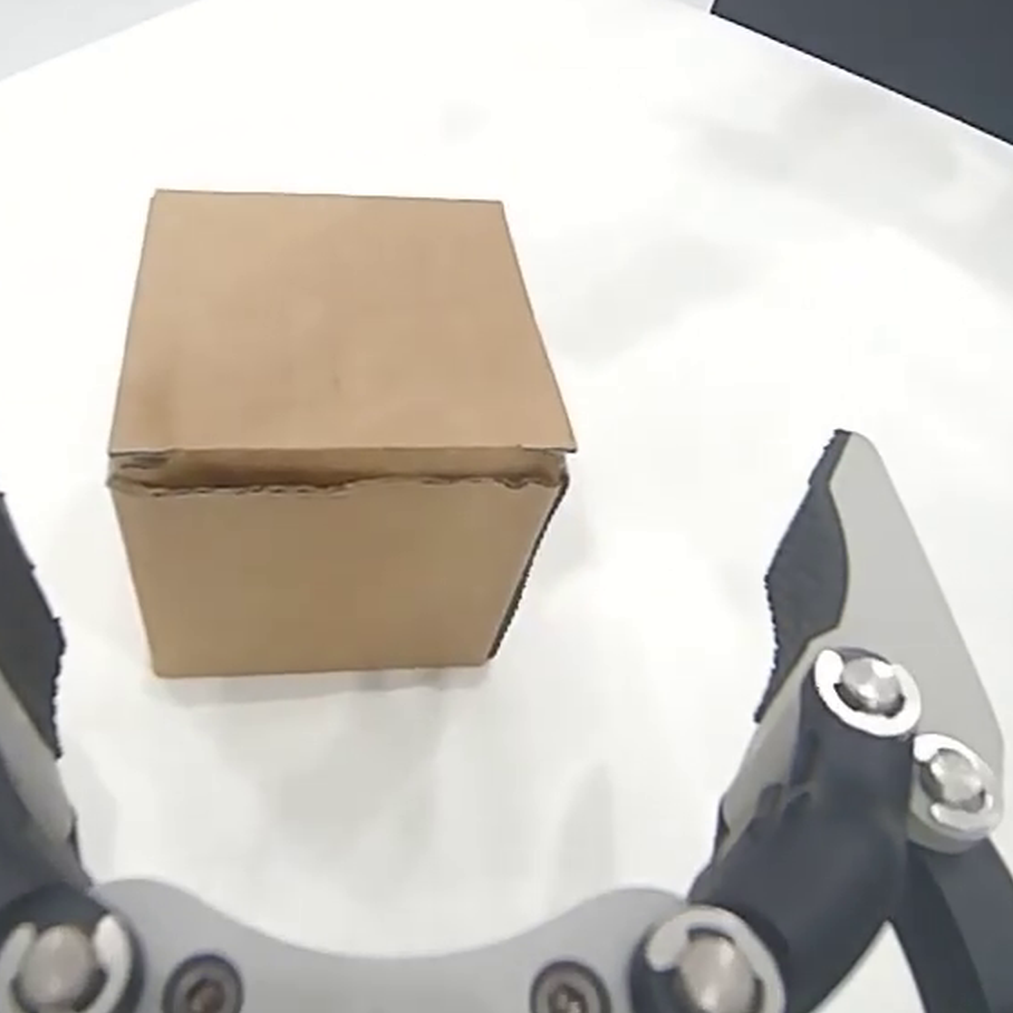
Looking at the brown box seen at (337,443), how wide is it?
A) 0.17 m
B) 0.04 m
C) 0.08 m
C)
